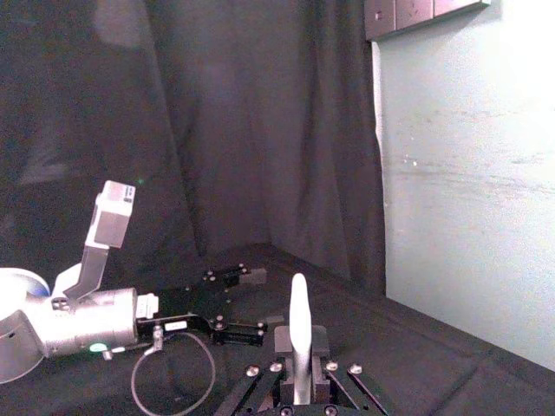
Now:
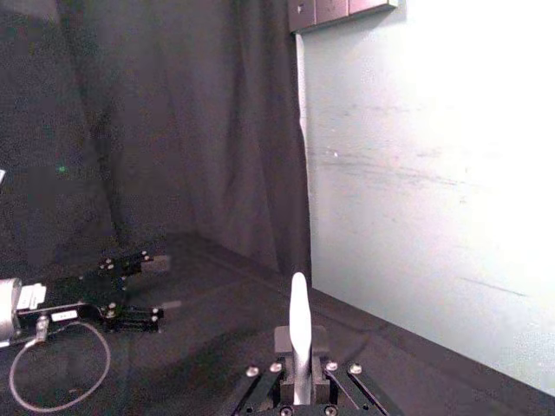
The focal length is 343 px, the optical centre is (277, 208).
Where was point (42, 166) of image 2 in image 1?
[134, 180]
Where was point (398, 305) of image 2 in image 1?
[487, 325]
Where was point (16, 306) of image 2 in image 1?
[135, 315]
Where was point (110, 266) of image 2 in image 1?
[212, 278]
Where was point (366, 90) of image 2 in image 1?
[451, 95]
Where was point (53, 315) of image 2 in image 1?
[166, 325]
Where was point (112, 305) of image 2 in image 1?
[219, 317]
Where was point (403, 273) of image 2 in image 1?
[494, 290]
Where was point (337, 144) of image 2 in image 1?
[417, 152]
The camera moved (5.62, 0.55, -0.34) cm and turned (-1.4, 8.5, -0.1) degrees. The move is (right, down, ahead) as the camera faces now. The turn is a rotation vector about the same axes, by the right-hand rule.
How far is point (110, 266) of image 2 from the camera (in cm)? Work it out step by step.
Match in image 1: (212, 278)
Lens distortion: small
Corrected for the turn = (212, 278) rotated by (1.4, -8.5, 0.1) degrees = (158, 272)
Parallax in x = 158 - 110 = 48 px
Pixels from centre = 158 - 277 = -119 px
Depth = (focal length * move right - pixels from centre * move ahead) / parallax = (343 * 5.62 - (-119) * (-0.34)) / 48 = (1927.66 - 40.46) / 48 = 1887.2 / 48 = 39.3 cm
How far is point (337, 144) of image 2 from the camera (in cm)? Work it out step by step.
Match in image 1: (417, 152)
Lens distortion: small
Corrected for the turn = (417, 152) rotated by (1.4, -8.5, 0.1) degrees = (361, 146)
Parallax in x = 361 - 337 = 24 px
Pixels from centre = 361 - 277 = 84 px
Depth = (focal length * move right - pixels from centre * move ahead) / parallax = (343 * 5.62 - 84 * (-0.34)) / 24 = (1927.66 - (-28.56)) / 24 = 1956.22 / 24 = 81.5 cm
